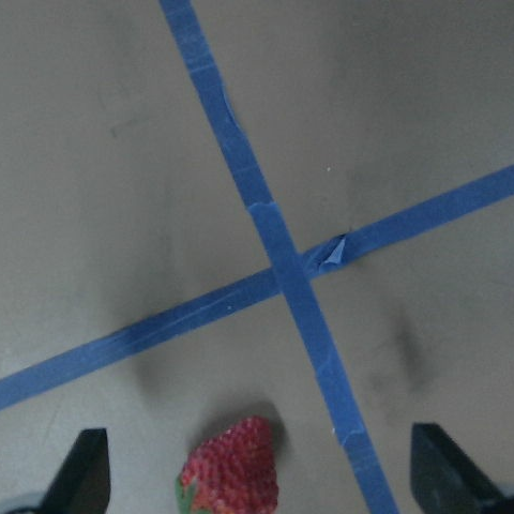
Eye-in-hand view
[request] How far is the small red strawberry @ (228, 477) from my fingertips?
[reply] 1.6 cm
